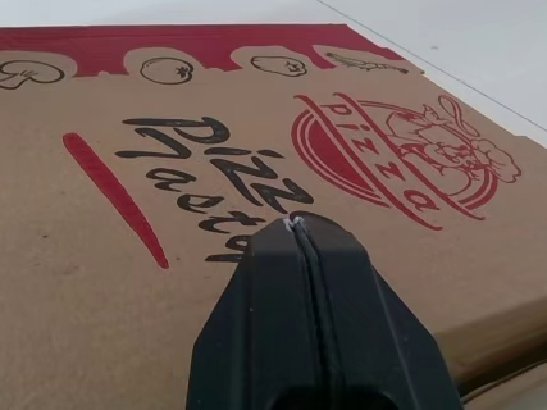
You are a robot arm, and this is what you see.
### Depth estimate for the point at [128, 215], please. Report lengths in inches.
~4.7 inches

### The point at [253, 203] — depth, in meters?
~0.132 meters

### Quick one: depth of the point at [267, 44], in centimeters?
~22.7 centimeters

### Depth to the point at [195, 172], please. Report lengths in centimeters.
~13.9 centimeters

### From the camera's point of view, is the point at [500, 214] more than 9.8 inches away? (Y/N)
N

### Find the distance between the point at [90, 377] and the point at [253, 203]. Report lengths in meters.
~0.061 meters

